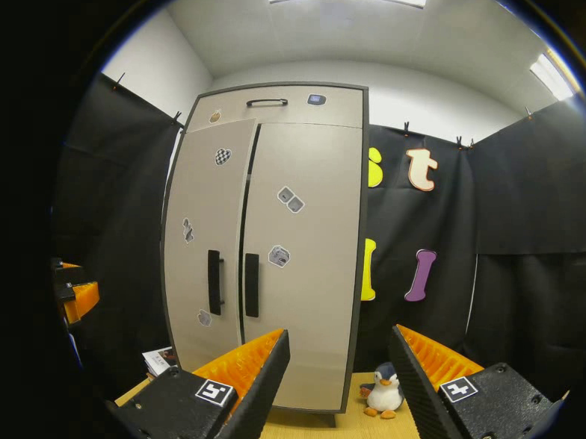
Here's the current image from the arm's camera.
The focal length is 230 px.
Which is more close to camera, the spot at [492, 289] or the spot at [343, 252]?
spot at [343, 252]
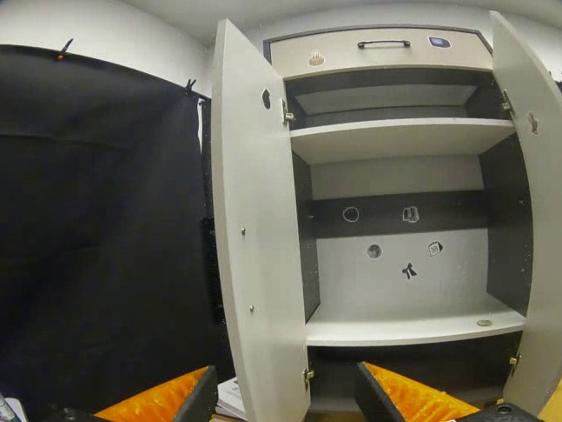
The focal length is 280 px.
Which is more close to camera, the spot at [401, 228] or the spot at [118, 71]?
spot at [401, 228]
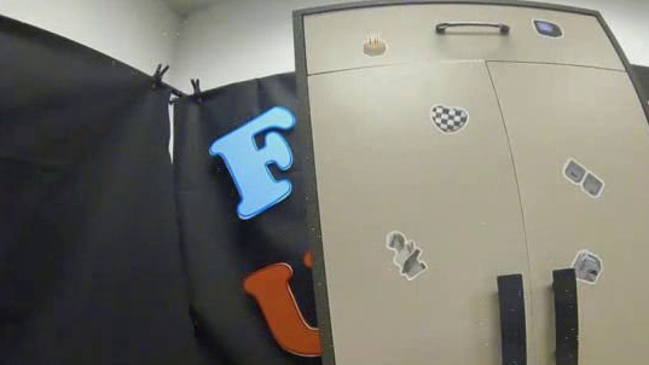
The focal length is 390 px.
Which is more close to camera, the spot at [641, 242] or the spot at [262, 242]?
spot at [641, 242]
